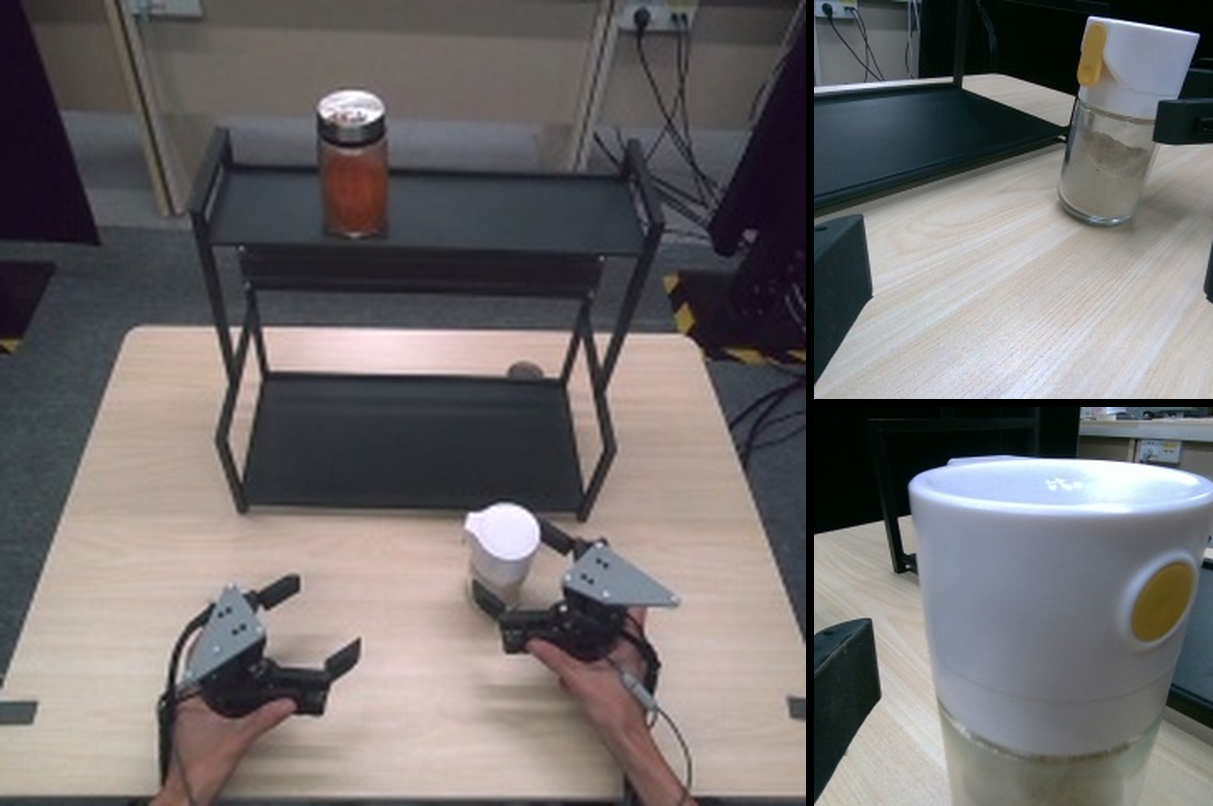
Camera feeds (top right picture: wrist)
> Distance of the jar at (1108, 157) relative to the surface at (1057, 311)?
4.1 inches
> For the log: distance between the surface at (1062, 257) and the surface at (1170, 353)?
3.2 inches
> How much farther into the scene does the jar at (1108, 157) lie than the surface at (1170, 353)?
2.2 inches
